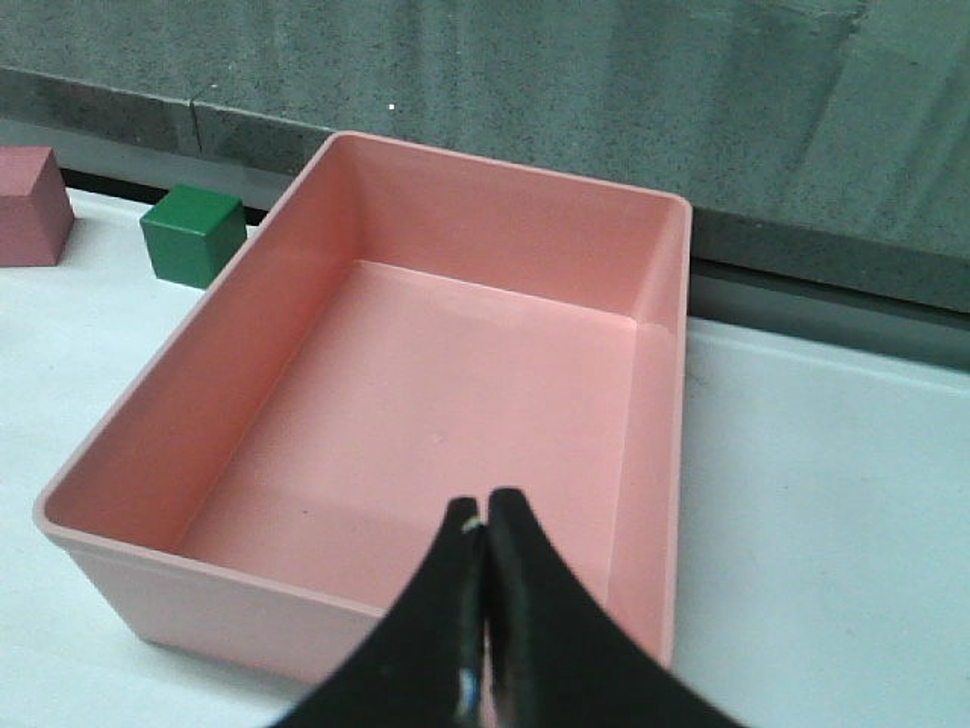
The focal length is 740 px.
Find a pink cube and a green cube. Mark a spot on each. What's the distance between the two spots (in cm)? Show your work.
Pink cube: pixel (35, 208), depth ≈ 50.1 cm
Green cube: pixel (193, 231), depth ≈ 49.7 cm
Gap across the image ≈ 10.7 cm
Depth gap = 50.1 − 49.7 = 0.4 cm
Total distance = √(gap across the image² + depth gap²) = √(10.7² + 0.4²) = 10.7 cm
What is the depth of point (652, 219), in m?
0.490
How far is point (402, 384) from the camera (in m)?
0.473
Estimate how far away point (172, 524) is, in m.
0.370
